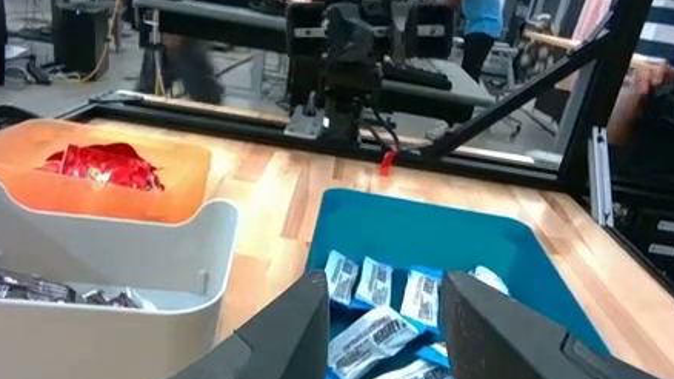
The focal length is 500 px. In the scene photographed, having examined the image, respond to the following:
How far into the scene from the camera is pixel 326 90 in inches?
28.55

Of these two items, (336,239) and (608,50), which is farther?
(608,50)

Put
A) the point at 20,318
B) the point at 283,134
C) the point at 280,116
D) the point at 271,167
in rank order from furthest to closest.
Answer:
the point at 280,116, the point at 283,134, the point at 271,167, the point at 20,318

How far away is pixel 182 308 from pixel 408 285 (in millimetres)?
178

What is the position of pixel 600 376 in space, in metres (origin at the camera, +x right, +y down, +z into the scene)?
(0.033, 0.023, 0.061)

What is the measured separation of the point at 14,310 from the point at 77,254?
0.14 metres

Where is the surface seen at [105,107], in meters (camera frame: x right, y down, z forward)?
(-0.346, -0.123, 0.749)

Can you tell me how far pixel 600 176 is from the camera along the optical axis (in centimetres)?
70.1

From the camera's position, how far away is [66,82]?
14.504 ft

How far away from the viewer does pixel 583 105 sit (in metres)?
0.72

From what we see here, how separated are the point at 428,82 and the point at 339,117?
0.41 metres

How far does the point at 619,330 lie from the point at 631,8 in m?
0.46

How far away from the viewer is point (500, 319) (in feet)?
0.26

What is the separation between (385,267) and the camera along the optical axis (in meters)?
0.44

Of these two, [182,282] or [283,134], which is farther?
[283,134]

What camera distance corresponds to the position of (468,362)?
0.286 ft

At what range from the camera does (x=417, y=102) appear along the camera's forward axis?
42.33 inches

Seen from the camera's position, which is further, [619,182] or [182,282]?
[619,182]

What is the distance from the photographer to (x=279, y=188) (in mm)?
608

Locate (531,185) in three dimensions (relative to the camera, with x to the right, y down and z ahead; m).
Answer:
(0.302, -0.006, 0.770)

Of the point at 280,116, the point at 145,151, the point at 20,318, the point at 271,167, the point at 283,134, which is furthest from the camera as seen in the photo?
the point at 280,116

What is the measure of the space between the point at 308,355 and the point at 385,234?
383 millimetres

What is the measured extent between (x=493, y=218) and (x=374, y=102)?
339 millimetres
